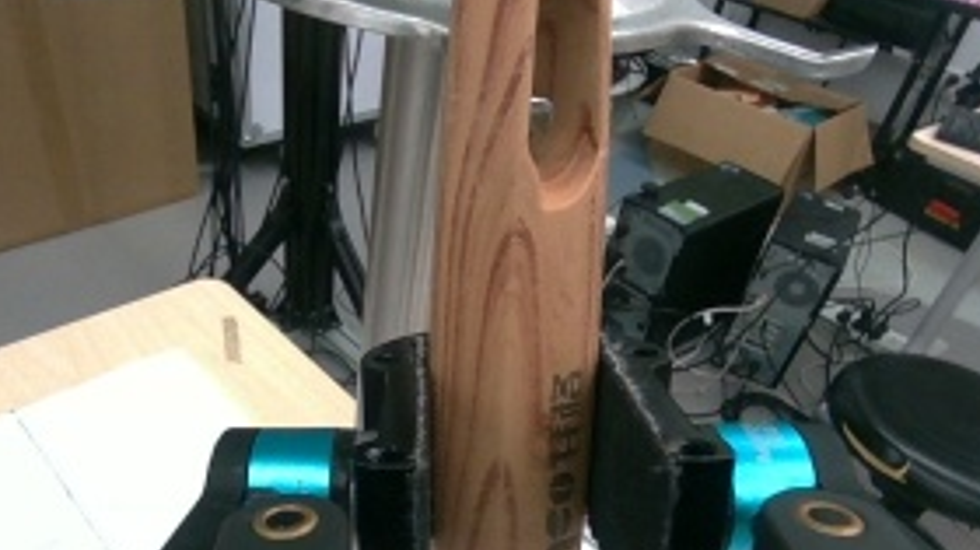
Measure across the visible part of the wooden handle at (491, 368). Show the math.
Physical span ≈ 1.9 cm
Edge pixels: (433, 366), (593, 373)
Span in the image = √((593 − 433)² + (373 − 366)²) = 160 px
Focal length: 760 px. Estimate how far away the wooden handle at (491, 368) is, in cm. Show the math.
Distance = focal length × physical span / span in the image = 760 × 1.9 / 160 = 9.0 cm
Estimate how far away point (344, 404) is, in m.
0.623
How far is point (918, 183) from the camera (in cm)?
242.3
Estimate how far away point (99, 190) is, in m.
1.869
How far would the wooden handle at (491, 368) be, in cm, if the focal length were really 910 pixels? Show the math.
Distance = focal length × physical span / span in the image = 910 × 1.9 / 160 = 10.8 cm
